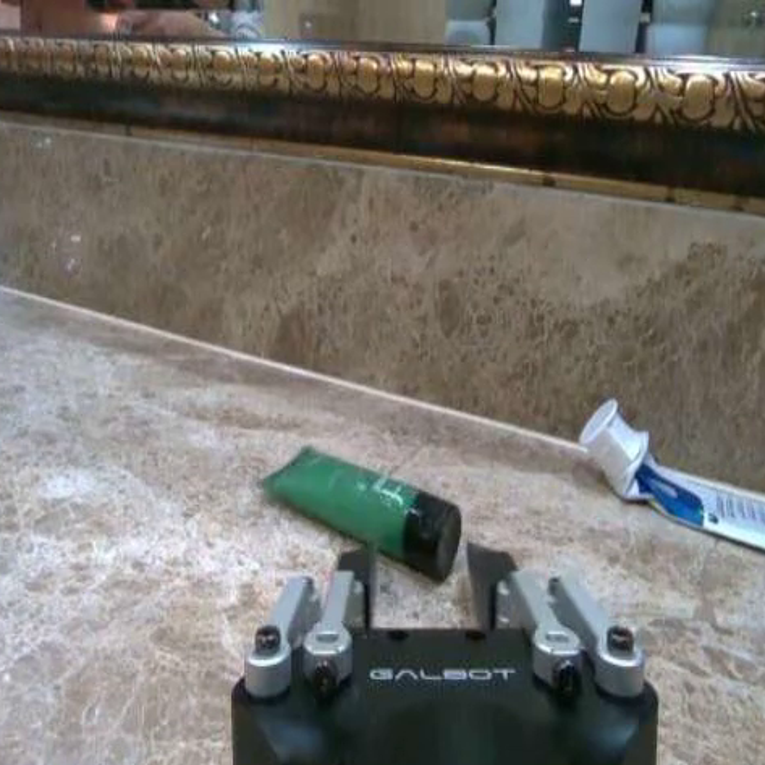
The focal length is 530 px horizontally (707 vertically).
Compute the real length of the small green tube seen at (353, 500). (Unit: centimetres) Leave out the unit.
9.3

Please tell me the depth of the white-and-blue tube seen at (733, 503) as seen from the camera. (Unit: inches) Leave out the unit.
11.9

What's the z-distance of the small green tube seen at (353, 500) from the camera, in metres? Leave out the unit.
0.241

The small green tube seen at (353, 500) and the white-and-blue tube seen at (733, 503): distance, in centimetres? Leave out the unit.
22.4

